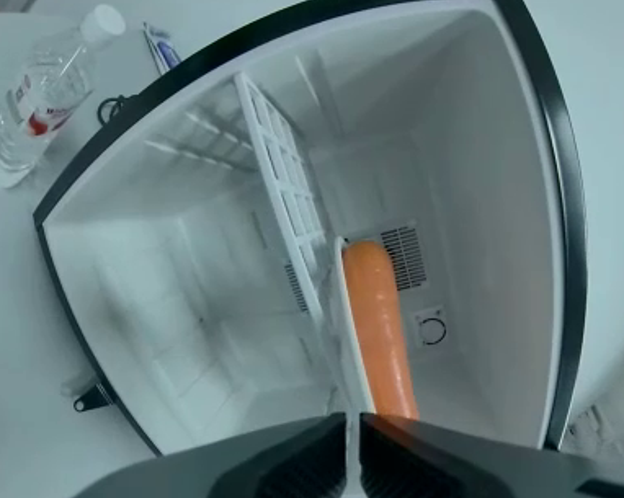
distance from camera to the food at (381, 332)? Measure in cm. Tell me briefly.
That's 16.1 cm.
What distance separates point (214, 235) from the camera? Measure in cm. Tell me briefly.
39.4 cm or so.
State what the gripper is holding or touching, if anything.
The gripper appears to be holding the edge of a thin white plate or tray.
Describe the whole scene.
A gripper reaches into an open white container with a dark rim and a slotted white divider, where a long orange sausage-shaped item sits beside a thin white piece. Vents are visible on the container's inner surface. A clear plastic bottle with a white cap lies outside it on a pale surface.
Give the depth of point (433, 252) relative to the camera. Measure in cm. Tell me briefly.
32.7 cm from the camera.
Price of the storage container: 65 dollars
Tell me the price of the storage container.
The storage container costs 65 dollars.
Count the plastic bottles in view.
One bottle.
